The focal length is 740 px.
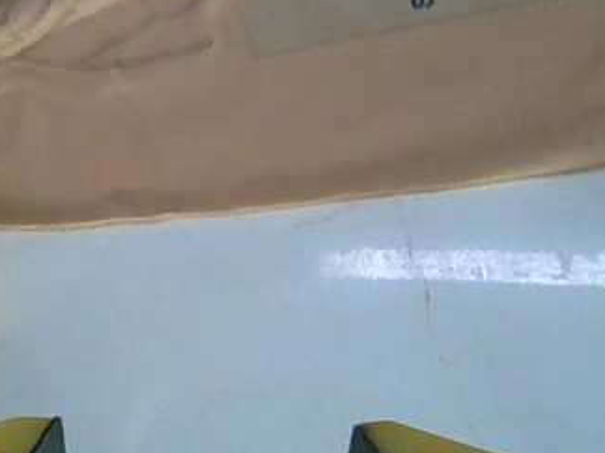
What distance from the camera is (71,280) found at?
0.296 metres

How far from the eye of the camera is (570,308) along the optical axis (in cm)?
20.6

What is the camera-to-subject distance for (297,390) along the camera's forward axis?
26.8 centimetres

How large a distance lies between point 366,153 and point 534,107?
4.6 cm

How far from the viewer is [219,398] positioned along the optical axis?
290 mm

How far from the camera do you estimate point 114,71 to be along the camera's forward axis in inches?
9.14

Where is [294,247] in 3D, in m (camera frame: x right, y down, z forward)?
(-0.003, 0.006, 0.236)

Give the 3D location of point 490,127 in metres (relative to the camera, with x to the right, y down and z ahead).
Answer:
(0.046, -0.025, 0.189)

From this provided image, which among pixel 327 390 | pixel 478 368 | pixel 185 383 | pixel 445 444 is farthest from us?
pixel 185 383

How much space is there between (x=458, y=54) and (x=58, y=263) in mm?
186

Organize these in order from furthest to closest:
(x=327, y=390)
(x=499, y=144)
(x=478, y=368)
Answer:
(x=327, y=390), (x=478, y=368), (x=499, y=144)

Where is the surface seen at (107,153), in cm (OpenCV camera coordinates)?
(-6.9, -2.6, 25.1)

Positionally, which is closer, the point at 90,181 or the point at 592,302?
the point at 592,302

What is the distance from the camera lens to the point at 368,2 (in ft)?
0.612

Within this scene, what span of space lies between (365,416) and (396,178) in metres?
0.093

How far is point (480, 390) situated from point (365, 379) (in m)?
0.037

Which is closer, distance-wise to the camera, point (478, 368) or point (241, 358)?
point (478, 368)

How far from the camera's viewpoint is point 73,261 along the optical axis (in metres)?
0.290

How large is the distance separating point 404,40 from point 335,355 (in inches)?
4.37

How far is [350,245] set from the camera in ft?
0.744

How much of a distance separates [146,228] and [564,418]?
0.478 feet

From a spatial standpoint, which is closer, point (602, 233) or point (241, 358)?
point (602, 233)

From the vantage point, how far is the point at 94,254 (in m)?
0.281
